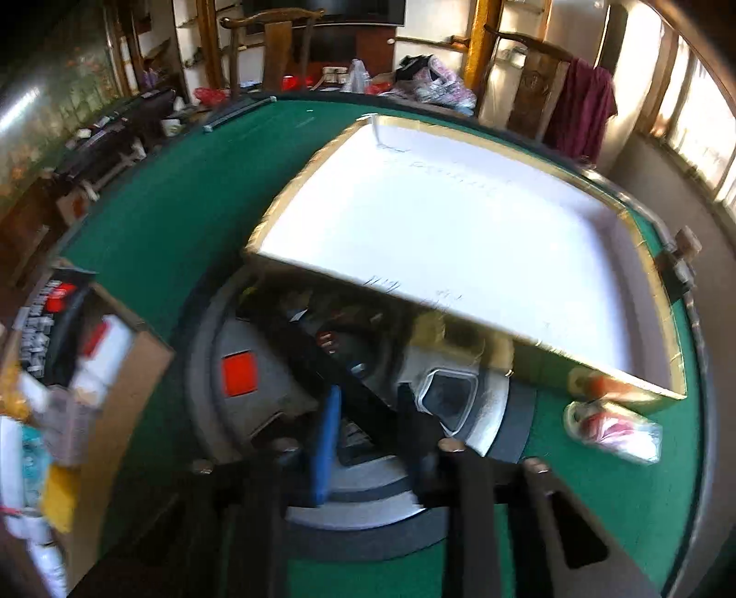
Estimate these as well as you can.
Of the spot at [237, 500] and the spot at [574, 166], the camera is farther from the spot at [574, 166].
The spot at [196, 159] is more remote from the camera than the spot at [144, 404] by 15.5 cm.
From the viewpoint of this photo, the spot at [230, 229] is 21.6 cm away.
The spot at [432, 346] and the spot at [574, 166] are 45.4 cm apart.
The estimated depth of the spot at [432, 346] from the camera is 16.1 cm.
Along the camera's viewing axis, the spot at [389, 387] is 15.1 cm out.
